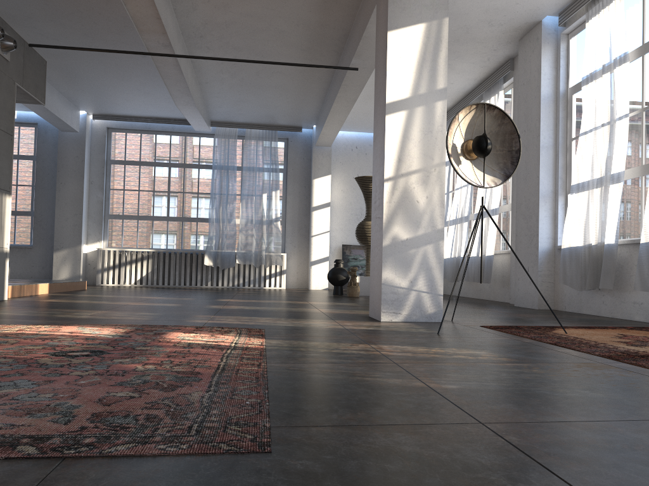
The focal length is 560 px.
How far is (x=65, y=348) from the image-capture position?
288 centimetres

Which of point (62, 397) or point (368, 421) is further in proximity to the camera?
point (62, 397)

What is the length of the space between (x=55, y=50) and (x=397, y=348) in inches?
345

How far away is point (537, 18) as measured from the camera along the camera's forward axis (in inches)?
301

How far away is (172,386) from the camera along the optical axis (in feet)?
6.81

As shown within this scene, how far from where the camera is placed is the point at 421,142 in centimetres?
524

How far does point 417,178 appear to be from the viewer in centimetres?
522

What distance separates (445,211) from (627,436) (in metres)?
10.6

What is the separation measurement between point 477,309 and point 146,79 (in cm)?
749

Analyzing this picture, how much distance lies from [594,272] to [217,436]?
5.90 m

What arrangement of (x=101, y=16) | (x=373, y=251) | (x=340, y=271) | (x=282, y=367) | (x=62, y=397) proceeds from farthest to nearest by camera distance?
(x=340, y=271), (x=101, y=16), (x=373, y=251), (x=282, y=367), (x=62, y=397)

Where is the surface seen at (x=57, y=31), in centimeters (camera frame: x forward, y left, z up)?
(847, 439, 337)

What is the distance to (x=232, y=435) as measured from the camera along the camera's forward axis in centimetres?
149

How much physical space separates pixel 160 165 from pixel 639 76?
1060cm

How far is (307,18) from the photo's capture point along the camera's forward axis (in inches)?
308

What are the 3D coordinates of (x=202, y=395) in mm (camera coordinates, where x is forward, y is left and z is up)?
(1938, 503, -486)

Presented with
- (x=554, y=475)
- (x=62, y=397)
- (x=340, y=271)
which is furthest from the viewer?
(x=340, y=271)

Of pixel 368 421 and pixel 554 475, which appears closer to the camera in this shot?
pixel 554 475

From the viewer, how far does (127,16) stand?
7901 mm

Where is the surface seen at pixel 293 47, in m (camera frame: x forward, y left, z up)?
(8.83, 0.86, 3.28)

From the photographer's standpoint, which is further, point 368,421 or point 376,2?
point 376,2

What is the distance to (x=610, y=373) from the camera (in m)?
2.63

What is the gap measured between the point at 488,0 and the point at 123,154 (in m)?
9.46
